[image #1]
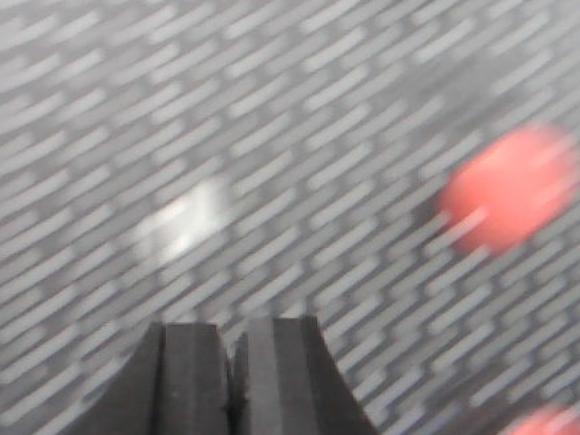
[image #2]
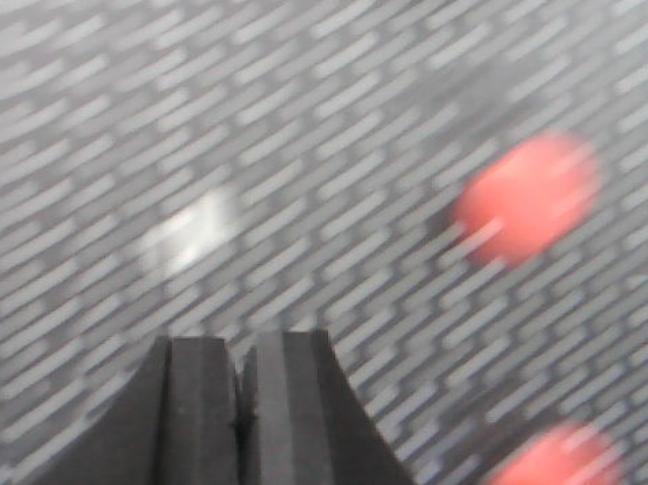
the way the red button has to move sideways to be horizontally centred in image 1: left.
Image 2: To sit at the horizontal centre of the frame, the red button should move left.
